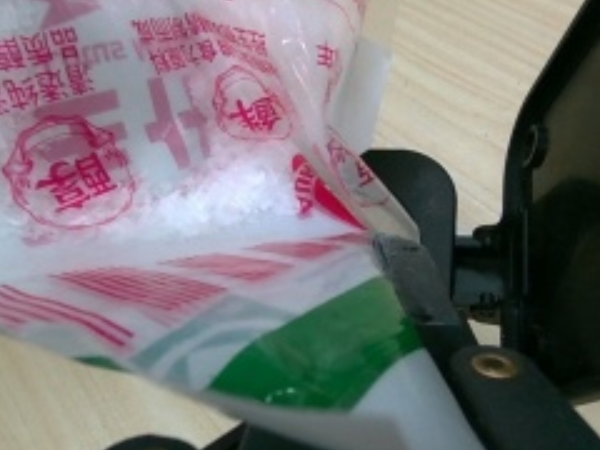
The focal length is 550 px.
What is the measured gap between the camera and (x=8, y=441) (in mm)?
233

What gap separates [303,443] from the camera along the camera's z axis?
61mm

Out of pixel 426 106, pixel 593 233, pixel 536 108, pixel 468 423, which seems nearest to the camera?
pixel 468 423

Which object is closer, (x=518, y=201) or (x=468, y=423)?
(x=468, y=423)

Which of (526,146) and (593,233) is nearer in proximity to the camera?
(593,233)

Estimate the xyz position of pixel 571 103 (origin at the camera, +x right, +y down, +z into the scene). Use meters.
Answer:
(0.056, -0.025, 0.111)

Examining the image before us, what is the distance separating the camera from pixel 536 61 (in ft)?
0.860

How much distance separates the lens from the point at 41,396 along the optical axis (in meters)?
0.240

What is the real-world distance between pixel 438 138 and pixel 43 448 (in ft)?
0.723

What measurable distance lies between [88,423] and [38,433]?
23mm

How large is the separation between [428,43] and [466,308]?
18.8 cm

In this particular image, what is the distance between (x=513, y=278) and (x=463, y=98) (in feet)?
0.524

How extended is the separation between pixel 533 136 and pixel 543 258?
31 mm

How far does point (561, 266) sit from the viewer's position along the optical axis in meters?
0.104

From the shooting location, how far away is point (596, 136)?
0.097m

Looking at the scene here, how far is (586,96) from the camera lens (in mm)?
104

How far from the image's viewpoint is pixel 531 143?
127 mm

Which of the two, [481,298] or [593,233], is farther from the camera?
[481,298]

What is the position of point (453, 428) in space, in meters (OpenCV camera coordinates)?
(0.018, 0.024, 0.062)

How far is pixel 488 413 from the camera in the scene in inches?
2.40

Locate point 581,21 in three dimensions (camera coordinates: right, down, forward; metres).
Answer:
(0.055, -0.040, 0.104)

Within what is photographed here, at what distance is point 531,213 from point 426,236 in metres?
0.028

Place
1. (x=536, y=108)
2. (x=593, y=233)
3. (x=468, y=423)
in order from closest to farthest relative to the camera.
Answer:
(x=468, y=423), (x=593, y=233), (x=536, y=108)
